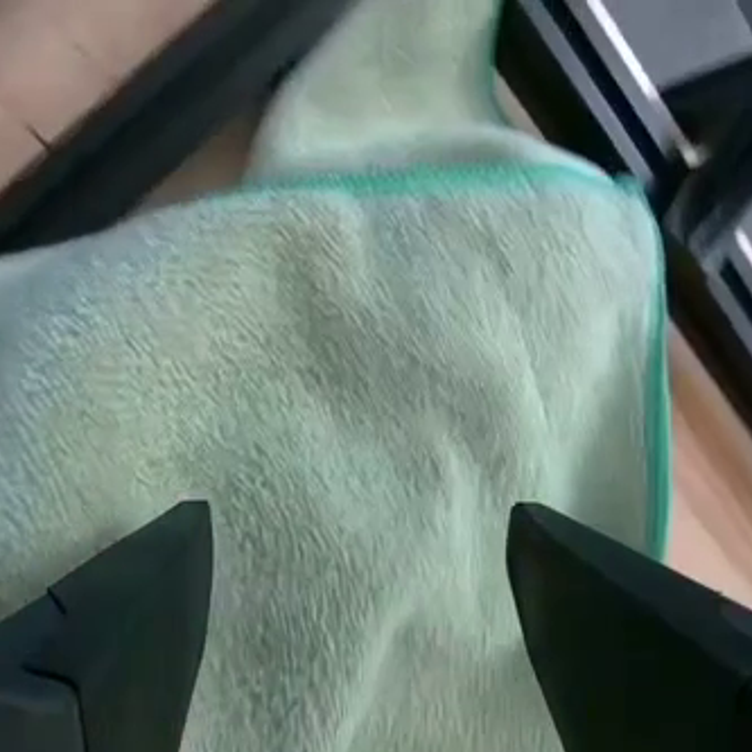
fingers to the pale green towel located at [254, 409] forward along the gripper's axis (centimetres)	3.5
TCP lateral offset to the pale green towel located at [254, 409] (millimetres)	left 20
